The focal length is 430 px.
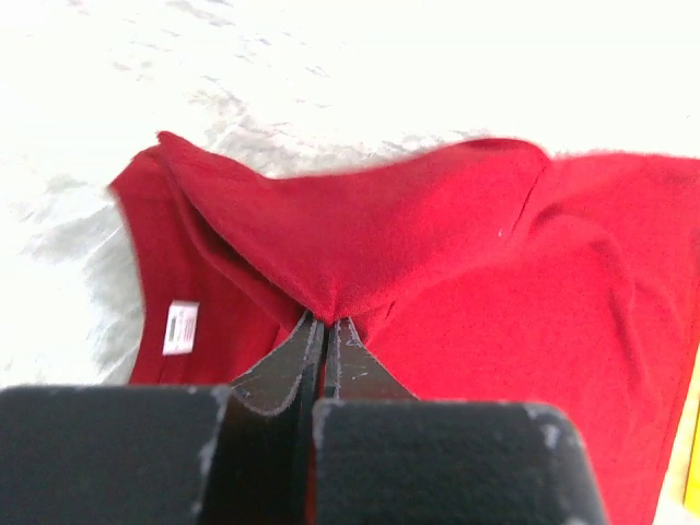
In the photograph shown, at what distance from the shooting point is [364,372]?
0.288ft

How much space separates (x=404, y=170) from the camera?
28.6 cm

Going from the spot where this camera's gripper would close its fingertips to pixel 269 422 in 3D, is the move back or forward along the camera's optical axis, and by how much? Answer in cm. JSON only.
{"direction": "back", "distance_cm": 10.7}

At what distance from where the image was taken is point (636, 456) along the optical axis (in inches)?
19.95

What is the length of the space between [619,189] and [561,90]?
122mm

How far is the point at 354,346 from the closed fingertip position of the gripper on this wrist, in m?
0.046

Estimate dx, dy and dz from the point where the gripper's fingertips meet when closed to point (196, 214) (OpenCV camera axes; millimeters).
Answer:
(-76, -45, 80)

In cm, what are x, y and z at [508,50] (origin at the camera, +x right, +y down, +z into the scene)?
(12.0, -16.2, 32.0)

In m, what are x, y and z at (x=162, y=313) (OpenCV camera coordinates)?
(-0.103, 0.027, 0.237)

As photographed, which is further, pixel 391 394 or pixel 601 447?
pixel 601 447

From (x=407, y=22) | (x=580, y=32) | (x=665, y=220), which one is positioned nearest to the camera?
(x=407, y=22)

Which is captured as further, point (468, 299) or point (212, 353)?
point (468, 299)

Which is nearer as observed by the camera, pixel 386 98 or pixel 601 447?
pixel 386 98

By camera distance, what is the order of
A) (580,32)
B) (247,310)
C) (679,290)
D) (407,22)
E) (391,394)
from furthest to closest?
(679,290) → (580,32) → (407,22) → (247,310) → (391,394)

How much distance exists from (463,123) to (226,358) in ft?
0.758

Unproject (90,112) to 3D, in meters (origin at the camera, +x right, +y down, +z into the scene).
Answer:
(-0.127, -0.075, 0.209)

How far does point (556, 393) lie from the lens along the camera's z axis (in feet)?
1.354

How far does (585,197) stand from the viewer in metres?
0.385

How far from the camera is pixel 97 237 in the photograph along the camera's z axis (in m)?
0.219

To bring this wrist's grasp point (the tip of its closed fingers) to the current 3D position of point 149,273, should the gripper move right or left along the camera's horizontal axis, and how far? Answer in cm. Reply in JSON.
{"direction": "left", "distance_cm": 10.2}

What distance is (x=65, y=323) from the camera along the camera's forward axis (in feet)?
0.718

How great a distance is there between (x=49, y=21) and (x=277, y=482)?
0.774 ft

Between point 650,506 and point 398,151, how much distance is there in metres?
0.576

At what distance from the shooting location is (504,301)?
1.211 feet

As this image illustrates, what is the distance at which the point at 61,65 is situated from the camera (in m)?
0.200

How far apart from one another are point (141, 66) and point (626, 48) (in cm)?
40.3

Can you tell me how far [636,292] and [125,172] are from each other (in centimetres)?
47.6
